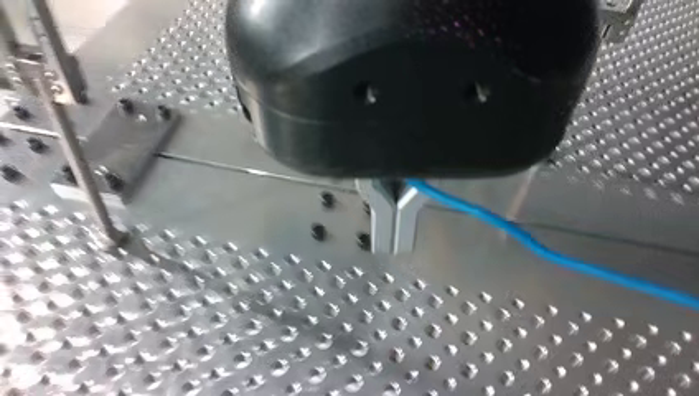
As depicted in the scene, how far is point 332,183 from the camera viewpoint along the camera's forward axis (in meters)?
0.360

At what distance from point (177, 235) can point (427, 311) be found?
163 millimetres

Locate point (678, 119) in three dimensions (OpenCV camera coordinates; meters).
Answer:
(0.293, -0.085, 0.455)

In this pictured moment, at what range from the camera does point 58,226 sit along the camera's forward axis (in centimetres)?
31.6

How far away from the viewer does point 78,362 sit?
257mm

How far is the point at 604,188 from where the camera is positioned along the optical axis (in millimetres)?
382

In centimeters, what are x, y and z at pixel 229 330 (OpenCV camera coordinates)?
(-6.9, 6.5, 27.6)

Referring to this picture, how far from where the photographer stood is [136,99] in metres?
0.406

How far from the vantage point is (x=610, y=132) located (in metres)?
0.432

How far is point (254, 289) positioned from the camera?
0.968ft

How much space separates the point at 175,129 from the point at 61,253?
128mm

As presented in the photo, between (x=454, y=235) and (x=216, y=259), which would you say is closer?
(x=216, y=259)

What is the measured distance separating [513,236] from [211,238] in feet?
0.654

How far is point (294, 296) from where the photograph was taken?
0.965 feet

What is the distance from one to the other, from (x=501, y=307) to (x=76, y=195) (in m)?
0.282

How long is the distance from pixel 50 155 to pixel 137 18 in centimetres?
20.3

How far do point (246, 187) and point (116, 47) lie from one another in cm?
21.9

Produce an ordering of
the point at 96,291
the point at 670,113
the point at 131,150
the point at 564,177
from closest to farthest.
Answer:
the point at 96,291 < the point at 131,150 < the point at 564,177 < the point at 670,113

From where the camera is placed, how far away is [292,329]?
0.916 feet

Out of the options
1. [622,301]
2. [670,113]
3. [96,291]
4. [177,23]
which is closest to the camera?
[96,291]

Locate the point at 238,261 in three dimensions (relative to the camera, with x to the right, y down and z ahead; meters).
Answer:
(-0.072, 0.030, 0.309)

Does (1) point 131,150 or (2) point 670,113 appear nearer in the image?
(1) point 131,150

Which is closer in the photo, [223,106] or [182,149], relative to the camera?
[182,149]
